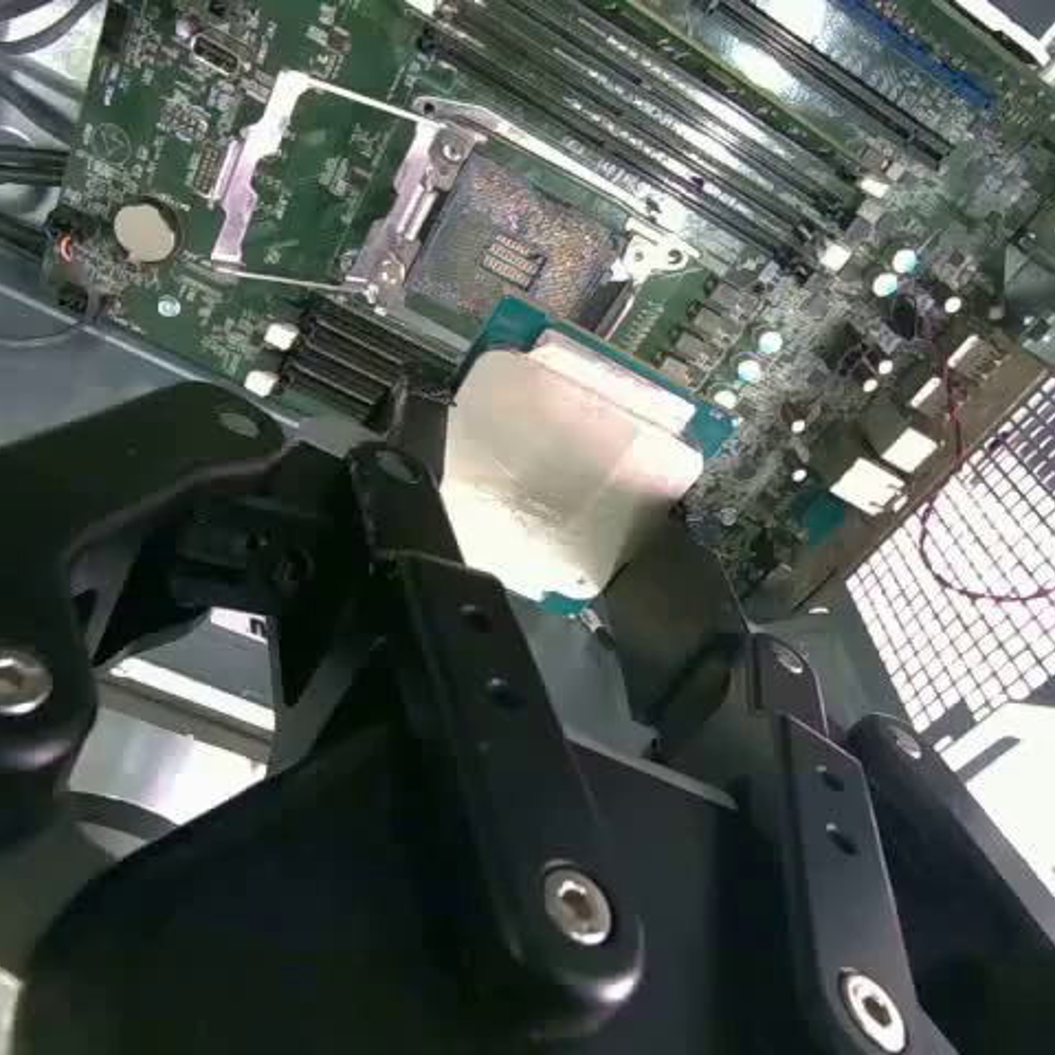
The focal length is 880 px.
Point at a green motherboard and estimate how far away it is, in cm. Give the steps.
Location: (779, 198)
Edge pixels: (64, 295), (1005, 295)
Apparent size = 1005 − 64 = 941 px
Actual size ≈ 32.7 cm
Distance from the camera = focal length × actual size ÷ apparent size = 880 × 32.7 ÷ 941 = 30.6 cm
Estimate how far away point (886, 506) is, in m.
0.32
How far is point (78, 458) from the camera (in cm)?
8.3
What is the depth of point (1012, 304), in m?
0.29
